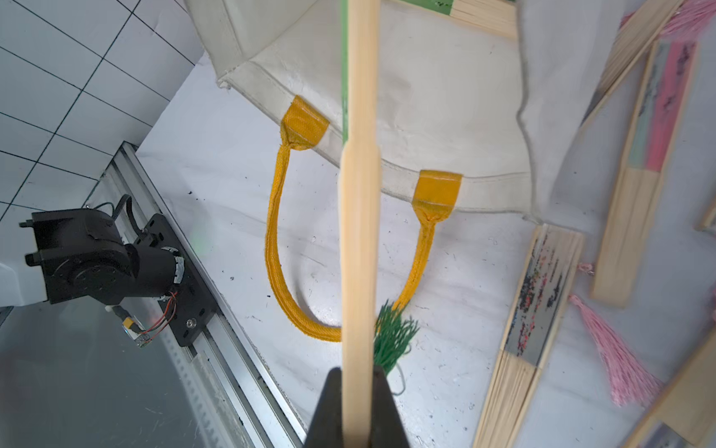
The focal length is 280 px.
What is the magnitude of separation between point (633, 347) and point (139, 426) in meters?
0.547

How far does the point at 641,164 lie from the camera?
0.228 metres

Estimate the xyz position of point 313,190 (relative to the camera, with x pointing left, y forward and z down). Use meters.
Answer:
(0.056, 0.354, -0.039)

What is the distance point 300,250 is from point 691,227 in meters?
0.350

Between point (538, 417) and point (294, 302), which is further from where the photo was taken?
point (294, 302)

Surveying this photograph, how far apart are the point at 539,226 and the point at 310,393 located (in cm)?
27.1

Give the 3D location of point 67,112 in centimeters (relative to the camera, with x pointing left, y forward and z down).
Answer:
(48.5, 46.8, -17.4)

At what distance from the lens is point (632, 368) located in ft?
0.686

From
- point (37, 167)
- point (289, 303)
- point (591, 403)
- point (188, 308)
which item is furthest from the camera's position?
point (37, 167)

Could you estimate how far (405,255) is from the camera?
29.2cm

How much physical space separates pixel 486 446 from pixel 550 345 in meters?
0.093

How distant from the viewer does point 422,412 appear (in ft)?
0.836

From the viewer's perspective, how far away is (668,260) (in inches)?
8.47

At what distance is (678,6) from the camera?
0.249m

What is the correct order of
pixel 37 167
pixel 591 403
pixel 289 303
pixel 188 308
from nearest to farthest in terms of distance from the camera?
pixel 591 403, pixel 289 303, pixel 188 308, pixel 37 167

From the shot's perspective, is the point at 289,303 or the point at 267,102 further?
the point at 289,303

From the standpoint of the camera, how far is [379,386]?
82 mm

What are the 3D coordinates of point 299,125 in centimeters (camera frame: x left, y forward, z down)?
(5.7, 27.0, -8.8)

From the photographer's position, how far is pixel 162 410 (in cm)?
36.7

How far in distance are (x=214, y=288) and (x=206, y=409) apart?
0.135 metres

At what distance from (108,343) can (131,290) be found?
0.558ft

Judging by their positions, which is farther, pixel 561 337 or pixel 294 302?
pixel 294 302

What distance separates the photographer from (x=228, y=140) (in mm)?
437
